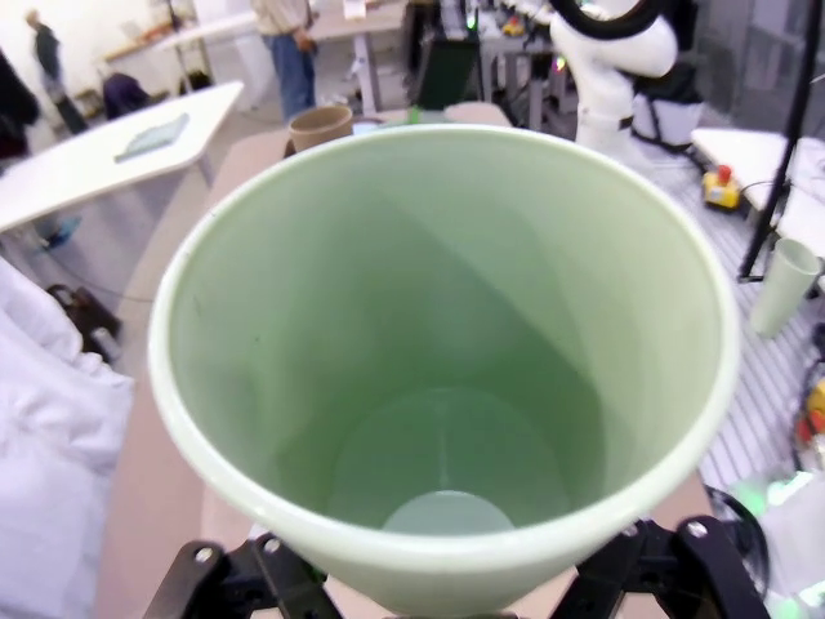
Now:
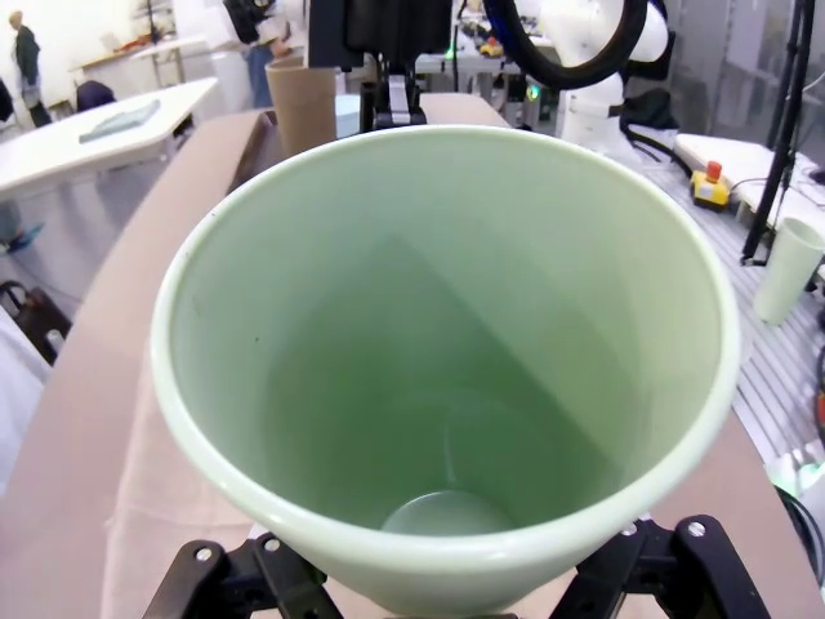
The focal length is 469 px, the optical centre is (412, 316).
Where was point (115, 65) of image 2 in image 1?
[138, 54]
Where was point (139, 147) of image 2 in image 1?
[173, 170]
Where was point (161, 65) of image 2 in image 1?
[185, 53]
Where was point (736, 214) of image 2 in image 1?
[747, 216]
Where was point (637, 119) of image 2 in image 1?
[661, 94]
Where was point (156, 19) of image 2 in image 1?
[176, 6]
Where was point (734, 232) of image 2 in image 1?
[740, 236]
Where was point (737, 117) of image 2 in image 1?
[767, 81]
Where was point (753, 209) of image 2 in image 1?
[758, 215]
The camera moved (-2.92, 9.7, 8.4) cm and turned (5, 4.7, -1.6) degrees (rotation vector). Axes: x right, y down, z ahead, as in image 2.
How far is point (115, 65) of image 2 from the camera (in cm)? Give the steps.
In image 1: (138, 54)
Lens distortion: too large to triangulate
Depth ≈ 305.0 cm
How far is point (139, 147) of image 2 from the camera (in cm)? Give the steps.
In image 1: (173, 170)
Lens distortion: too large to triangulate
Depth ≈ 89.4 cm
